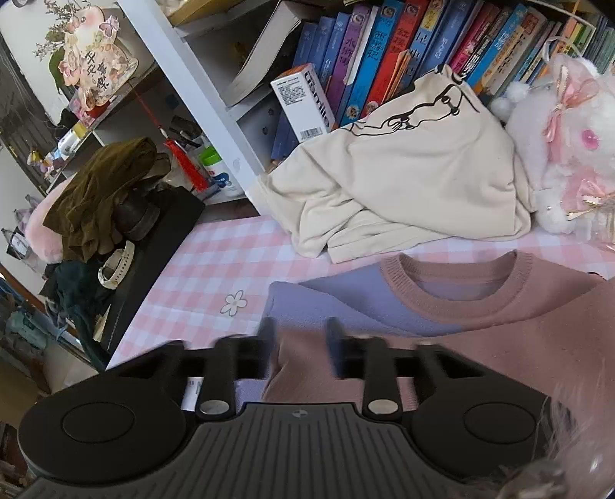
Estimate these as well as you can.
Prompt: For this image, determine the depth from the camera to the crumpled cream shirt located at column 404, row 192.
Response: about 28.4cm

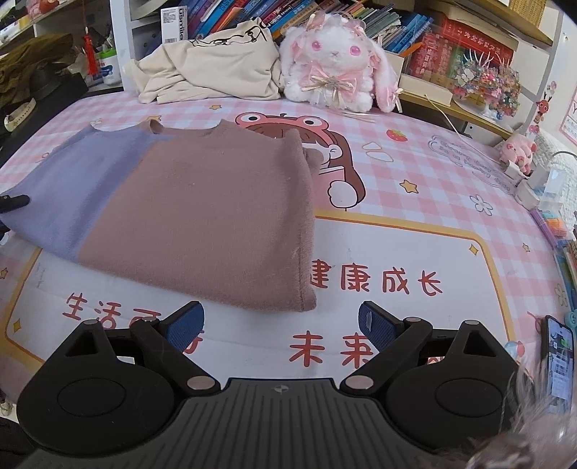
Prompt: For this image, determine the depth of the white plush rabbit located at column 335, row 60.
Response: about 35.5cm

